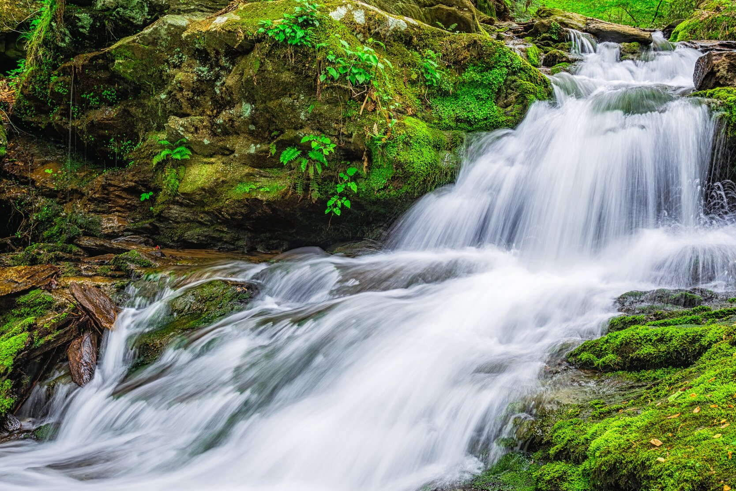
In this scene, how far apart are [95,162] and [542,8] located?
1210 centimetres

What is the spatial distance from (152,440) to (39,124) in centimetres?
593

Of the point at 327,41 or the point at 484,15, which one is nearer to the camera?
the point at 327,41

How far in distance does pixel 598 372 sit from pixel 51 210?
7039 millimetres

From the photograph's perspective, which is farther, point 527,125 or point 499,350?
point 527,125

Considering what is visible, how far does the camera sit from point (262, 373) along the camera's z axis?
193 inches

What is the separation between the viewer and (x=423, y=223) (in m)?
7.52

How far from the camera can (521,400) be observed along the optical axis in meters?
3.62

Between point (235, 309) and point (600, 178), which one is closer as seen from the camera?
point (235, 309)

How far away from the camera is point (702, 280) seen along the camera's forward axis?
18.1ft

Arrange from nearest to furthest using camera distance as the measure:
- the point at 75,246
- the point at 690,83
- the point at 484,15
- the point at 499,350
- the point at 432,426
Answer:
1. the point at 432,426
2. the point at 499,350
3. the point at 75,246
4. the point at 690,83
5. the point at 484,15

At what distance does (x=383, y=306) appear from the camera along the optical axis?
5693mm

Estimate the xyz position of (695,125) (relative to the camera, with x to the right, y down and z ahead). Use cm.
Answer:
(392, -143, 735)

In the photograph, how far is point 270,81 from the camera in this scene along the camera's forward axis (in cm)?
686

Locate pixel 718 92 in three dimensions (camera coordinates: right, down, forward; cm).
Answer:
(433, -190, 766)

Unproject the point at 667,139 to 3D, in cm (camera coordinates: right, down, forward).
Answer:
(367, -130, 747)

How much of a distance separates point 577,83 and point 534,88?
4.15 feet

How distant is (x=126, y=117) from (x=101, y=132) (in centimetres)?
46

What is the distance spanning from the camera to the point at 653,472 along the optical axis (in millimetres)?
2396

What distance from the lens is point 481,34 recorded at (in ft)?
29.6

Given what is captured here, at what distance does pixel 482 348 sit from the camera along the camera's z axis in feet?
15.4

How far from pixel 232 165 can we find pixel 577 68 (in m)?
7.02

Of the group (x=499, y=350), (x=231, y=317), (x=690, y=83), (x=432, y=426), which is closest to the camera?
(x=432, y=426)
